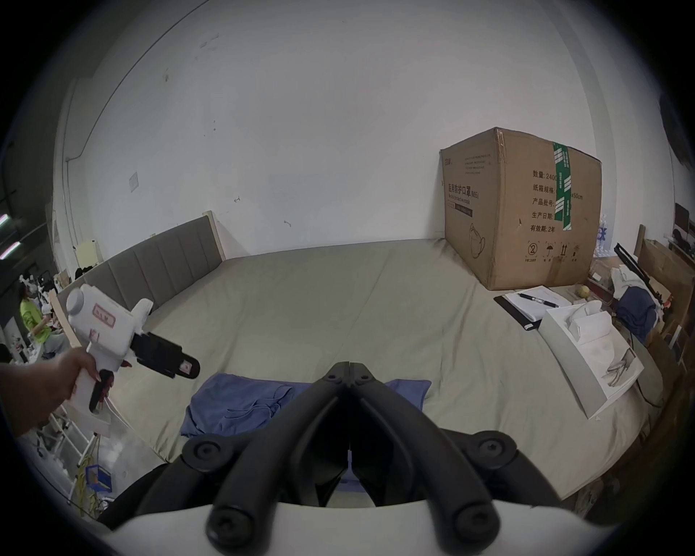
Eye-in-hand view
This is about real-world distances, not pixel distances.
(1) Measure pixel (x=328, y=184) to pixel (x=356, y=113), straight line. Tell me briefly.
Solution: 0.432 m or so.
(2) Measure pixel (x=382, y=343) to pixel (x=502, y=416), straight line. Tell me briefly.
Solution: ~0.294 m
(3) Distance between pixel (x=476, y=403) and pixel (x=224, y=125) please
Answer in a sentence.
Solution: I get 1.724 m.
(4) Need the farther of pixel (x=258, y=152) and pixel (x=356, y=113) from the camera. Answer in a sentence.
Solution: Pixel (x=258, y=152) is the farther one.
